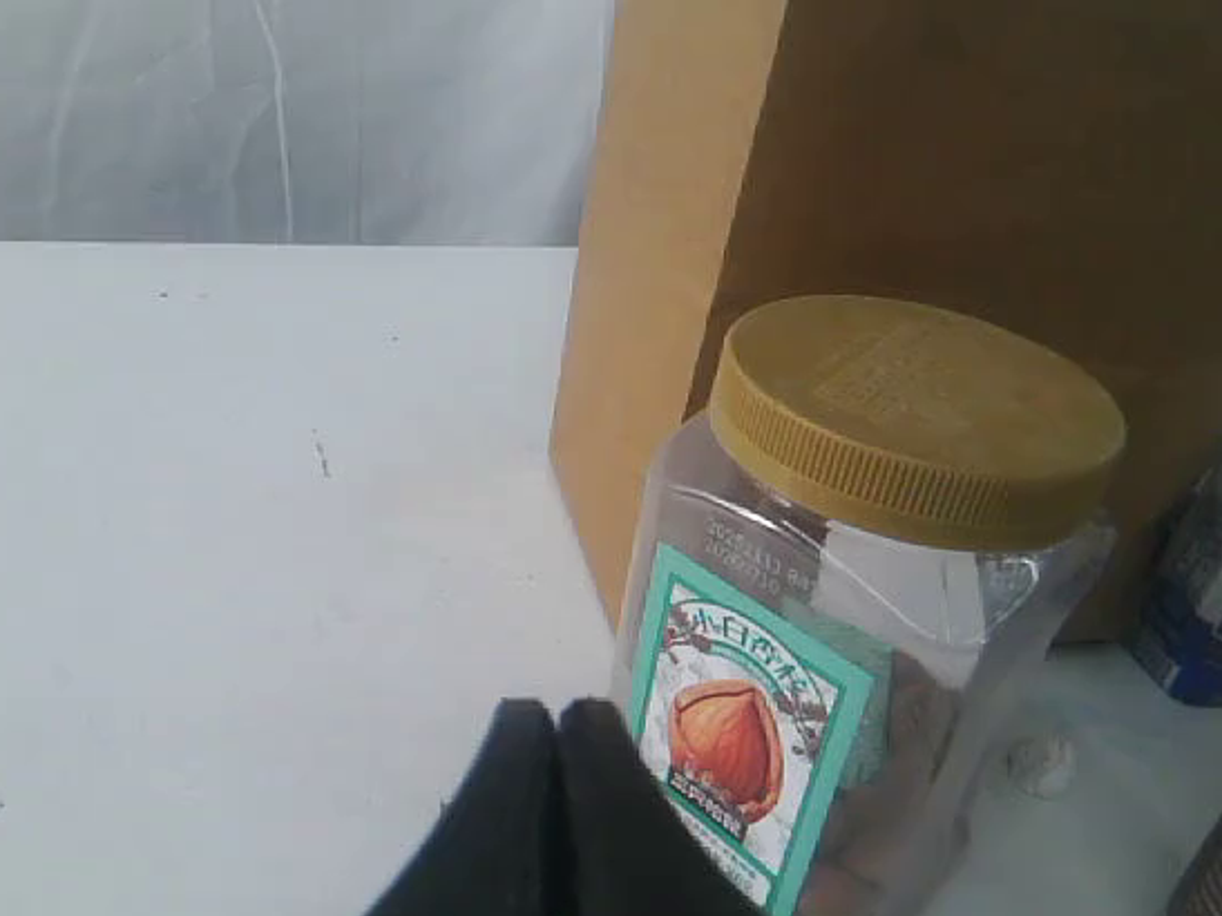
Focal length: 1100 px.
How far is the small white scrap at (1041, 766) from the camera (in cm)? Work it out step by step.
True size ≈ 1.9 cm
Opposite edges: (1041, 738), (1041, 796)
Apparent size = 796 − 738 = 58 px
Depth = focal length × true size ÷ apparent size = 1100 × 1.9 ÷ 58 = 36.0 cm
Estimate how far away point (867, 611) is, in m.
0.240
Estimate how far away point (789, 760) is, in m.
0.266
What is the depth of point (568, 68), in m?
0.769
